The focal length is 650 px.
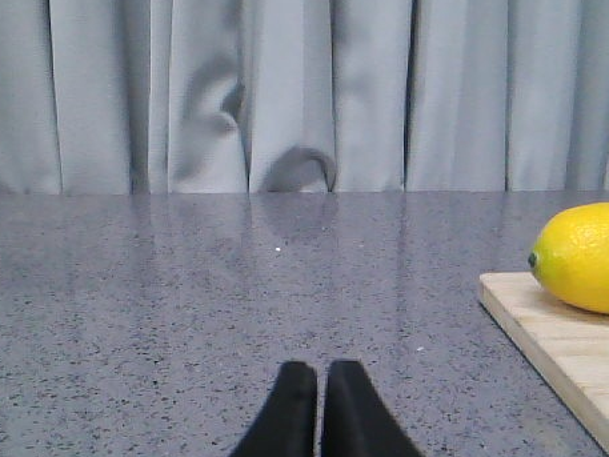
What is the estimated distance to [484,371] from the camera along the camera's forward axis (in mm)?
345

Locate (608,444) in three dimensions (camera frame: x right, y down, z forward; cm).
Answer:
(12.6, 8.9, 27.3)

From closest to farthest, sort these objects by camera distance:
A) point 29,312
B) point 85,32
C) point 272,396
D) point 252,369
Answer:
point 272,396 → point 252,369 → point 29,312 → point 85,32

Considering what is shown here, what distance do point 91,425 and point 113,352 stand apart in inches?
2.76

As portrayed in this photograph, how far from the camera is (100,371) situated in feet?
1.129

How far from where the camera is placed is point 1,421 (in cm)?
30.2

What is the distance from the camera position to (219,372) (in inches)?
13.51

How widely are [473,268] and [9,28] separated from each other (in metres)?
0.500

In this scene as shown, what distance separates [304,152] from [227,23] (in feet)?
0.519

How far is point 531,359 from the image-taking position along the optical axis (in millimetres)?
349

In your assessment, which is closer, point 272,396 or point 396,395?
point 272,396

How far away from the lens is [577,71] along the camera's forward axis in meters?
0.732

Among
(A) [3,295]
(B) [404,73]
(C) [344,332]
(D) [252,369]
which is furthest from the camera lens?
(B) [404,73]

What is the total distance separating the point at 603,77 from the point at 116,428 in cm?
66.3

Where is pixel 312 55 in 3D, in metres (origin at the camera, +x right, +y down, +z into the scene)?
(0.009, -0.183, 0.694)

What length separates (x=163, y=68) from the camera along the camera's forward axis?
2.264 feet

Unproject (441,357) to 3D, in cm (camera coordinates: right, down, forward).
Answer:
(7.5, 7.1, 35.9)

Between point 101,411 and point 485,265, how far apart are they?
1.026ft

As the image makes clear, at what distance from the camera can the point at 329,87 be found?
719 millimetres

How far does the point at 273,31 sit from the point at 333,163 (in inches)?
6.16

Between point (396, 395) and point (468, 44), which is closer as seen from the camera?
point (396, 395)

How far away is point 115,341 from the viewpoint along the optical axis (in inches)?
14.86
